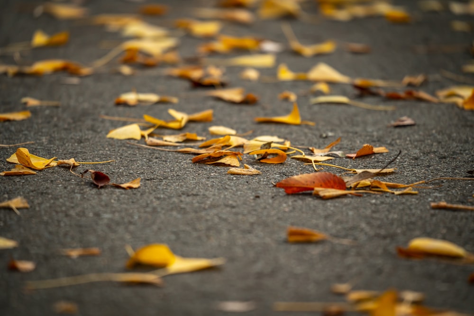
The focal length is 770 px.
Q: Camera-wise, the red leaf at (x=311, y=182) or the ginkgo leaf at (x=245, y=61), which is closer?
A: Going with the red leaf.
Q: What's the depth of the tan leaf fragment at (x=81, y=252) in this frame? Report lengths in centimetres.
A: I'd estimate 59.3 cm.
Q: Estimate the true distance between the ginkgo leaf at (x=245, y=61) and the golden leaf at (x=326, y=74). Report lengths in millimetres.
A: Somewhere around 129 mm.
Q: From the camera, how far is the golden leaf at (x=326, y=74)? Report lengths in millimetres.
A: 978 mm.
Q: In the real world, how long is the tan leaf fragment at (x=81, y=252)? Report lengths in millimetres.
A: I'd say 31 mm.
